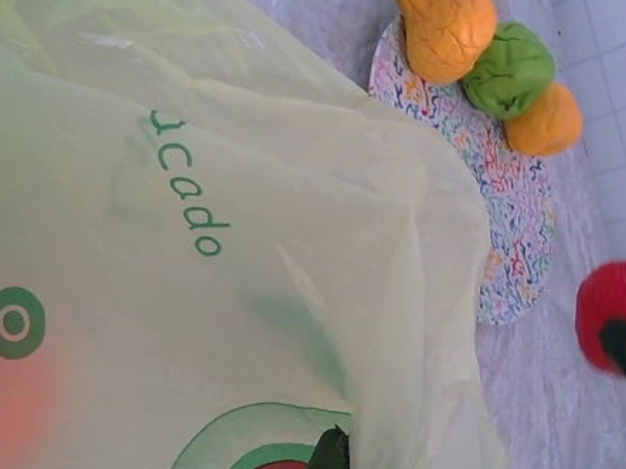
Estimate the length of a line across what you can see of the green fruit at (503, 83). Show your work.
Real size ≈ 6.6 cm
Endpoints: (484, 111), (536, 37)
Size in the image = √((536 - 484)² + (111 - 37)²) = 90 px
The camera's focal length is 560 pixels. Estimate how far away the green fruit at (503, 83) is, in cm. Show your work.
Depth = focal length × real size / size in the image = 560 × 6.6 / 90 = 41.1 cm
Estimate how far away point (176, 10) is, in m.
0.24
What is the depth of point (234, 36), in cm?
25.4
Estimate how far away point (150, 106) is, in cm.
22.5
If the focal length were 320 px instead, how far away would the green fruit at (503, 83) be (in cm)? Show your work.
Depth = focal length × real size / size in the image = 320 × 6.6 / 90 = 23.5 cm
